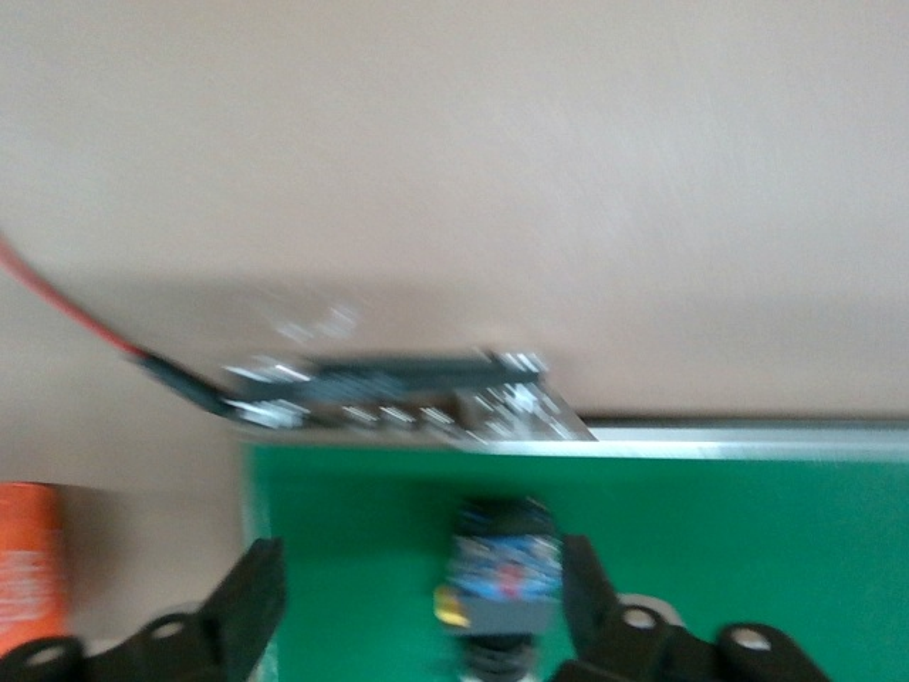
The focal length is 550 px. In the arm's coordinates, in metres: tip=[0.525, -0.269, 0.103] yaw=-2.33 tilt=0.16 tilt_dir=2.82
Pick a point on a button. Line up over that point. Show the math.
Button: at (500, 576)
Where the gripper would land: (423, 481)
Gap right in the picture ≈ 0.026 m
Gap up in the picture ≈ -0.024 m
Picture right, in the arm's axes = (cos(yaw), sin(yaw)) = (cos(-2.33), sin(-2.33)) = (-0.688, -0.725)
Picture up, in the arm's axes = (-sin(yaw), cos(yaw)) = (0.725, -0.688)
Move = gap right · picture right + gap up · picture up = 0.026 · (-0.688, -0.725) + (-0.024) · (0.725, -0.688) = (-0.035, -0.002) m
Target = tip + move = (0.525, -0.269) + (-0.035, -0.002) = (0.490, -0.271) m
Length of the move = √((-0.035)² + (-0.002)²) = 0.035 m
Lined up already (within 0.02 m)? 0.035 ≥ 0.02, so no
